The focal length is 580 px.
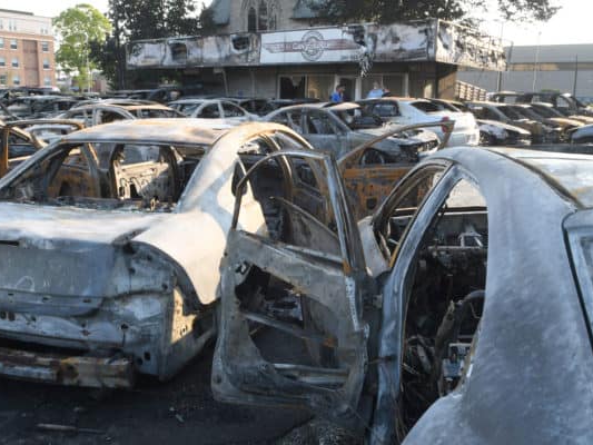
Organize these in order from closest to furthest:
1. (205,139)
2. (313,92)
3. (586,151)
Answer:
(205,139) < (586,151) < (313,92)

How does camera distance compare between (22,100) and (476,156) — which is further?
(22,100)

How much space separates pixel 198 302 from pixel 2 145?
405cm

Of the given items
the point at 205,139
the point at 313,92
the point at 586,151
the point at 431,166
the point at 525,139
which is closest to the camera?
the point at 431,166

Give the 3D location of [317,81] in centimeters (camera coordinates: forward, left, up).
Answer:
(2813, -102, 682)

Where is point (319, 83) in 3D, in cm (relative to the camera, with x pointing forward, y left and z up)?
(2816, -113, 672)

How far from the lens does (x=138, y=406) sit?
3.54 meters

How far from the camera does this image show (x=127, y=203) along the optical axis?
4.62 meters

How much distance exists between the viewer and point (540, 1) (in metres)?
26.9

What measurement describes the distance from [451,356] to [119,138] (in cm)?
313

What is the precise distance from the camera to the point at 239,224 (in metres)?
4.07

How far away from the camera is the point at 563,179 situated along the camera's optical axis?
1931 mm

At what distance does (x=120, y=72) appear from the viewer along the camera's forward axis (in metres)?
36.8

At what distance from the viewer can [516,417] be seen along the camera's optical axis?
4.36 ft

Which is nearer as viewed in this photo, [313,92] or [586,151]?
[586,151]

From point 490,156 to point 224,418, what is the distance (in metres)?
2.16

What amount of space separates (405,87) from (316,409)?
971 inches

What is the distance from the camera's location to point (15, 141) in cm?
950

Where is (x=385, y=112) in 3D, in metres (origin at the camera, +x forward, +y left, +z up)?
(13.70, -2.10, 2.58)

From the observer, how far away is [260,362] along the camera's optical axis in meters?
2.66

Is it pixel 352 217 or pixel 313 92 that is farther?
pixel 313 92

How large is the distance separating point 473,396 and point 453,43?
76.0ft

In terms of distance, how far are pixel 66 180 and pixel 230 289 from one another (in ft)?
13.0
